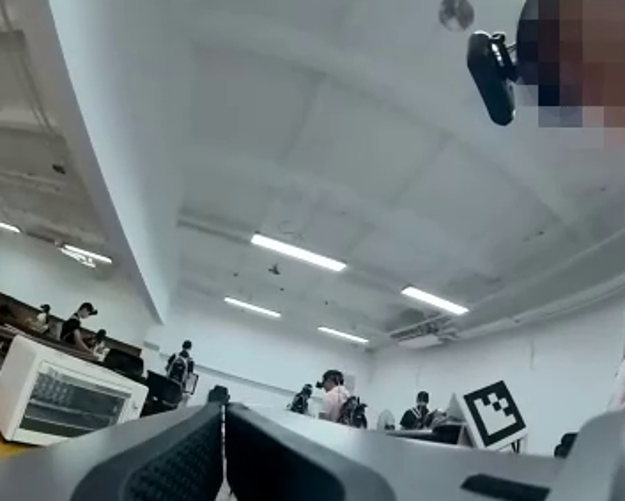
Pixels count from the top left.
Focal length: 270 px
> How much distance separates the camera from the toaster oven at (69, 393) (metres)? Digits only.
0.45
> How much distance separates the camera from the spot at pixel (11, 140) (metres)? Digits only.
2.31
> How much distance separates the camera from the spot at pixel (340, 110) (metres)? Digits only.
2.67
